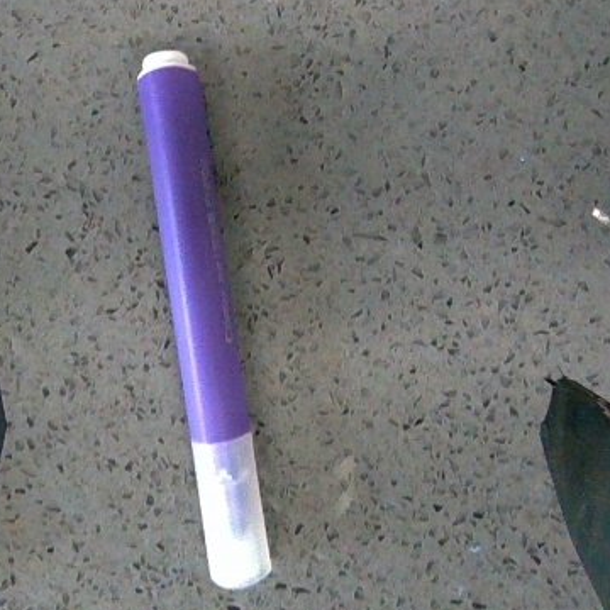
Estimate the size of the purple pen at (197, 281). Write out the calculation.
Actual size ≈ 13.2 cm
Edge pixels: (164, 52), (243, 587)
Size in pixels = sqrt((243 - 164)^2 + (587 - 52)^2) = 541 px
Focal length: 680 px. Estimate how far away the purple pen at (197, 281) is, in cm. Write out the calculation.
Distance = focal length * actual size / size in pixels = 680 * 13.2 / 541 = 16.6 cm
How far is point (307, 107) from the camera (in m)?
0.175
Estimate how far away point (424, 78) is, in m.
0.171
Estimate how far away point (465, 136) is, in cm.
16.9
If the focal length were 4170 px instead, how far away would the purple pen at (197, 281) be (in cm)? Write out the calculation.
Distance = focal length * actual size / size in pixels = 4170 * 13.2 / 541 = 101.7 cm
